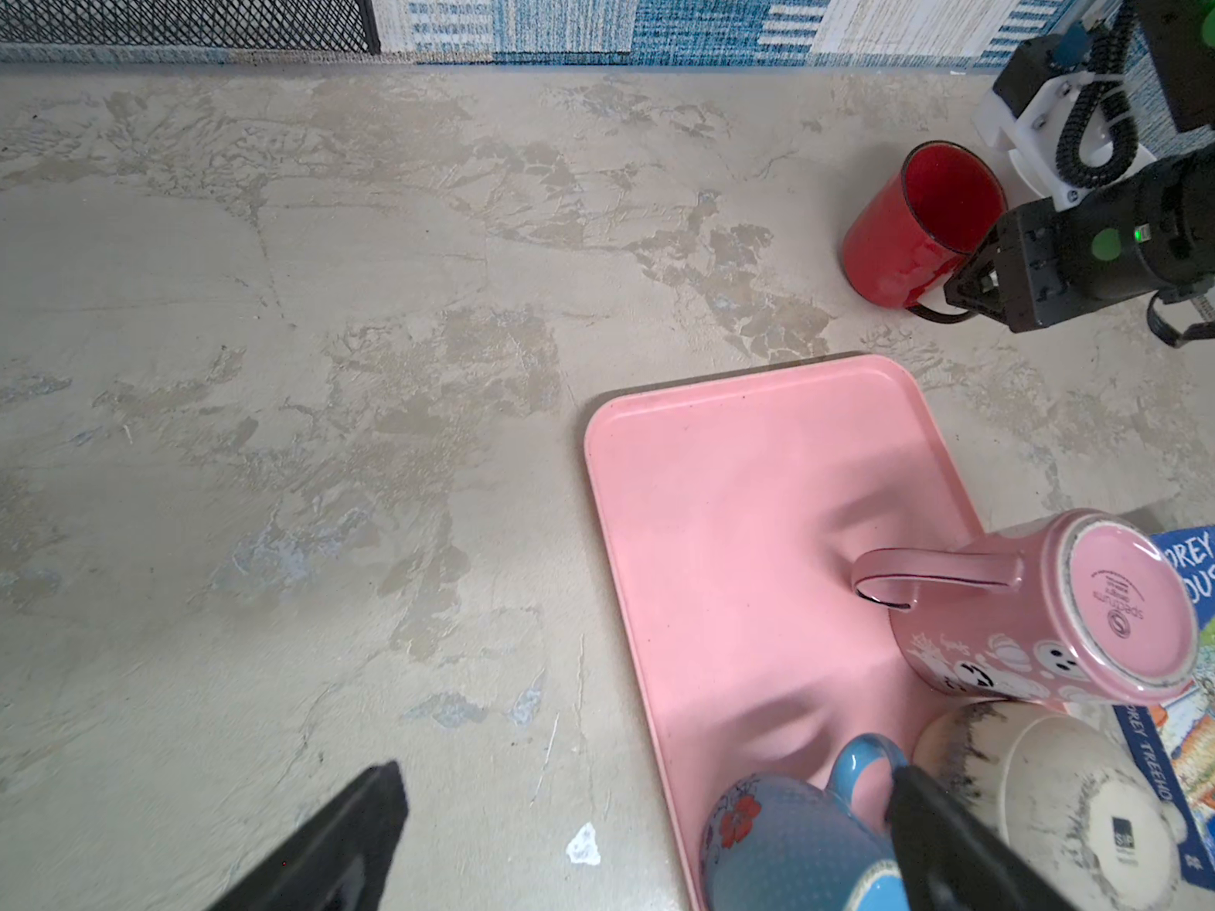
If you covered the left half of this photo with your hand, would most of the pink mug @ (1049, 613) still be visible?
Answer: yes
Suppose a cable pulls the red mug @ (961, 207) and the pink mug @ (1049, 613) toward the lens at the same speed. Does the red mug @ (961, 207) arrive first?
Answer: no
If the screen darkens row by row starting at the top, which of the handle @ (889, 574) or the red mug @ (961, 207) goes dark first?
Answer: the red mug
